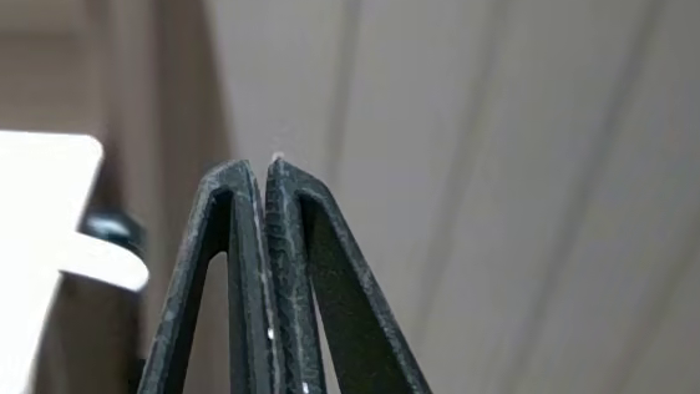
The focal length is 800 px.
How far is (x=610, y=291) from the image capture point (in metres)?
0.99

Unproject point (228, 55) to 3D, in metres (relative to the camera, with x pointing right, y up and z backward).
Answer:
(-0.117, 0.134, -0.757)

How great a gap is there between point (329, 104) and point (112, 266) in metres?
0.38

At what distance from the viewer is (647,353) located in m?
1.07

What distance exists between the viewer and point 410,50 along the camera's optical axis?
76.1 centimetres

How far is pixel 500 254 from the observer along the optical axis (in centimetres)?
94.7

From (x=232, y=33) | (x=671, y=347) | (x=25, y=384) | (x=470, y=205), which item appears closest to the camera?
(x=25, y=384)

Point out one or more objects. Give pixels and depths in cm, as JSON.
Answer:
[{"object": "stick", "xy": [107, 259], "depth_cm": 47.0}]

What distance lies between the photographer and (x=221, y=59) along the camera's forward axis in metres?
0.76

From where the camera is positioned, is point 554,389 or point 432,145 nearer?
point 432,145

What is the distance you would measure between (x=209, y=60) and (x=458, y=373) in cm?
56.7

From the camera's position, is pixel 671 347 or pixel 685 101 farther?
pixel 671 347

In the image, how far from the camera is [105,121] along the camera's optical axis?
55.9cm

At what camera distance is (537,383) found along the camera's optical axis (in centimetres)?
111.6

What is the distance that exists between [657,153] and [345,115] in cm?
30.3

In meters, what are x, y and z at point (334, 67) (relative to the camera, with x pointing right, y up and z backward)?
(-0.018, 0.122, -0.772)

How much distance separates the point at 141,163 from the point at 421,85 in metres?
0.31

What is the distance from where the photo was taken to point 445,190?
88.1cm
